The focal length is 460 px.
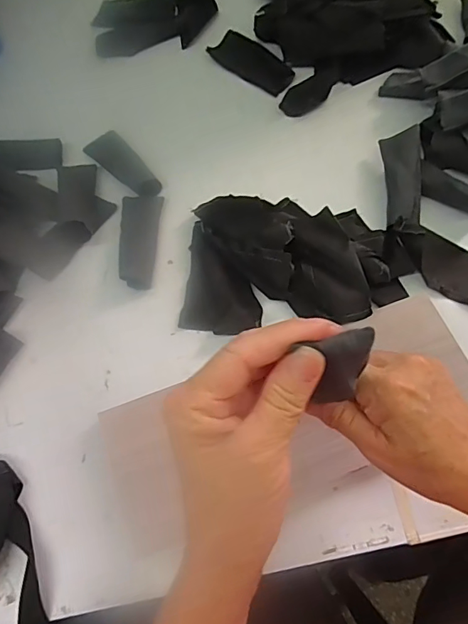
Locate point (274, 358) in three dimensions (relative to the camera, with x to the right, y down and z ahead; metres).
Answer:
(0.018, 0.020, 0.200)

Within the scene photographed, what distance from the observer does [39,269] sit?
46.2cm

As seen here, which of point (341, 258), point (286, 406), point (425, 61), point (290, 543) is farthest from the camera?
point (425, 61)

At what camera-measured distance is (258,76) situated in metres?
0.568

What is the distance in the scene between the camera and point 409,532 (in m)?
0.360

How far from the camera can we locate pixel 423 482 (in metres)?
0.253

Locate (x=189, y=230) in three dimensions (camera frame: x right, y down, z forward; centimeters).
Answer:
(-4.7, -8.5, 47.9)

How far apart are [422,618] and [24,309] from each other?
0.517 m

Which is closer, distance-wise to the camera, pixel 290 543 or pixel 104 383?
pixel 290 543

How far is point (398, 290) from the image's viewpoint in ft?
1.434

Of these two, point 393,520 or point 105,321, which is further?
point 105,321

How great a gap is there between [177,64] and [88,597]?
59.2 centimetres

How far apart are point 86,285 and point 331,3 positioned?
0.413 metres

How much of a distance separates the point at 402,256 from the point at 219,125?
0.278 m

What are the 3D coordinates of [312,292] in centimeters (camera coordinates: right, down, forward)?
(7.2, -1.8, 42.2)

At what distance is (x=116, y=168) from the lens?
1.685ft

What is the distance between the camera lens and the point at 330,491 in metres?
0.371

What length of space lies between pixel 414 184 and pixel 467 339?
0.535 ft

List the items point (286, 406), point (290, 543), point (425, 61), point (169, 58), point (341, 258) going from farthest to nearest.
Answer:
point (169, 58)
point (425, 61)
point (341, 258)
point (290, 543)
point (286, 406)

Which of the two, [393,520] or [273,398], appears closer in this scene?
[273,398]

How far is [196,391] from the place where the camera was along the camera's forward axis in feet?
0.655

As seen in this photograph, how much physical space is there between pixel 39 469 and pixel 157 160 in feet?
1.169

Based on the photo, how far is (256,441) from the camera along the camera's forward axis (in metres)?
0.191
